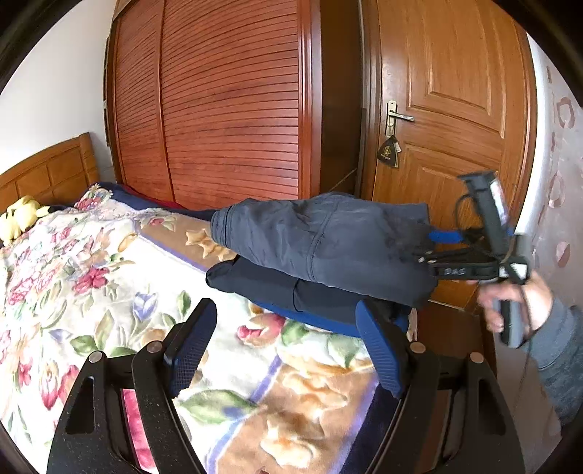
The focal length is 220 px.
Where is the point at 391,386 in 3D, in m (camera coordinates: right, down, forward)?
(0.043, 0.058, 0.072)

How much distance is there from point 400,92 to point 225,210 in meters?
0.882

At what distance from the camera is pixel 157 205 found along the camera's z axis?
88.1cm

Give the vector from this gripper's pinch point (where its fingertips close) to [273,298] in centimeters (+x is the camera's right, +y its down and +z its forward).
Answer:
(-2.0, 5.2, 23.4)

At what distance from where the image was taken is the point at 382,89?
0.726 m

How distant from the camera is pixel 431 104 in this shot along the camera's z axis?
64.8cm

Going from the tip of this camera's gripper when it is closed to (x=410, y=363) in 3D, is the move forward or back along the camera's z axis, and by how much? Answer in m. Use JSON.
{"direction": "back", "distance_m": 0.057}

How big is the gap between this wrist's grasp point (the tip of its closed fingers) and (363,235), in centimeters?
22.4

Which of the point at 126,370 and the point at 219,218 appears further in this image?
the point at 219,218

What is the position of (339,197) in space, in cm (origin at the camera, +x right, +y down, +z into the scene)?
(10.6, -9.8, 43.6)

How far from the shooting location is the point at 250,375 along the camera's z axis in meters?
0.302

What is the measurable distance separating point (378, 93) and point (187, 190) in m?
0.911

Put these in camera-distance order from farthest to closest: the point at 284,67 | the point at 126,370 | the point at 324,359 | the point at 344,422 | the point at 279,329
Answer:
the point at 284,67
the point at 279,329
the point at 324,359
the point at 344,422
the point at 126,370

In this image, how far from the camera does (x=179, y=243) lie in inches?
21.68

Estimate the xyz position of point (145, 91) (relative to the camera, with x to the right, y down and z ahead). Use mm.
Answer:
(-656, -721, 711)

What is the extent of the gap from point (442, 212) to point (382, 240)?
2.629ft

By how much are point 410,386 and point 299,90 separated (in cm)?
58.4

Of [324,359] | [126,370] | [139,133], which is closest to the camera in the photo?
[126,370]

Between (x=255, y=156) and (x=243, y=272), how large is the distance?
0.382 metres

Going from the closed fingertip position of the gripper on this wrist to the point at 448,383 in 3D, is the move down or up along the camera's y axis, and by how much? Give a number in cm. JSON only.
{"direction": "down", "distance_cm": 2.3}

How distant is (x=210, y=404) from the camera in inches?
10.16

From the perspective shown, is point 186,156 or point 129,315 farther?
point 186,156

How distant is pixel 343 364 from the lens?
0.291 metres

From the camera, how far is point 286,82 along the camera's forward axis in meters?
0.460

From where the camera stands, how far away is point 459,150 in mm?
673

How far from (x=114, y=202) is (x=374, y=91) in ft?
4.546
